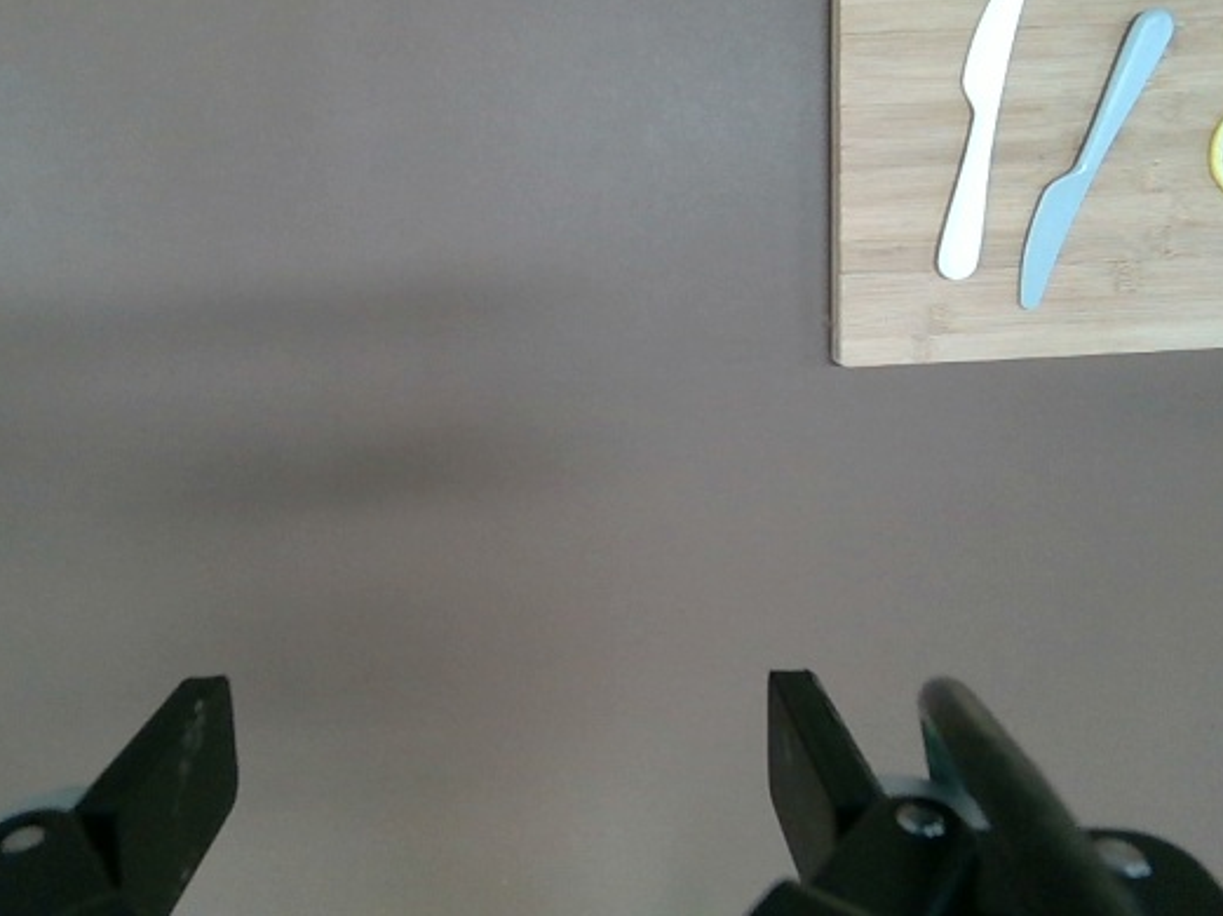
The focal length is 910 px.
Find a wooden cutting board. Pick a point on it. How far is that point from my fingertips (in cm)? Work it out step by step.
Where the fingertips would meet: at (499, 687), depth ≈ 16.4 cm
Wooden cutting board: at (1172, 264), depth ≈ 51.8 cm
Forward = object depth − fingertip depth = 51.8 − 16.4 = 35.4 cm
Right of the fingertips ≈ 36.4 cm
Down from the fingertips ≈ -11.3 cm
Distance = √(forward² + right² + down²) = √(35.4² + 36.4² + (-11.3)²) = 52.0 cm
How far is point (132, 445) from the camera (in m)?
0.545
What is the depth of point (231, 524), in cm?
55.5
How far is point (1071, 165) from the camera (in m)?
0.508
